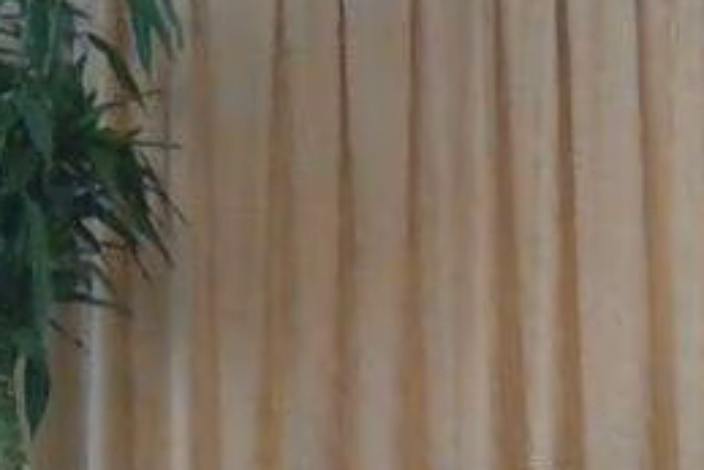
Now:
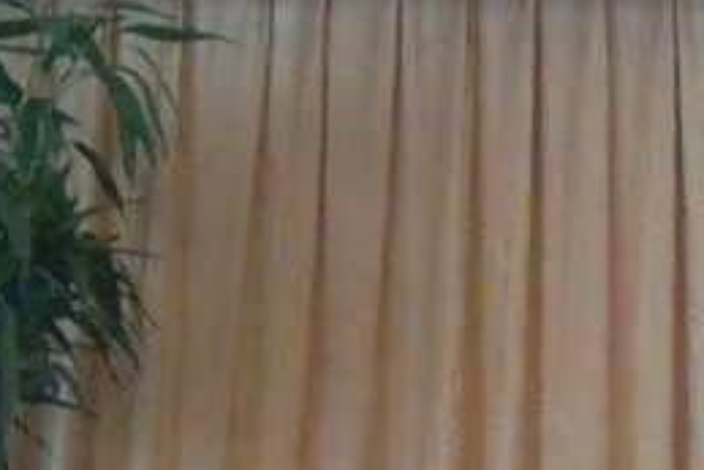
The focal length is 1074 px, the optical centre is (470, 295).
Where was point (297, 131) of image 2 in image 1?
[314, 16]
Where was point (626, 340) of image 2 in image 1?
[662, 214]
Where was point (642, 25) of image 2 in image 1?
out of view
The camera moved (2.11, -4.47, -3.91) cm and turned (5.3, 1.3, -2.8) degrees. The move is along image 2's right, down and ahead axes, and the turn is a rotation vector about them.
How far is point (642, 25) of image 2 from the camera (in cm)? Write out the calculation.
Same point in image 1: out of view, so can't triangulate
Depth by eye ≈ 268.4 cm
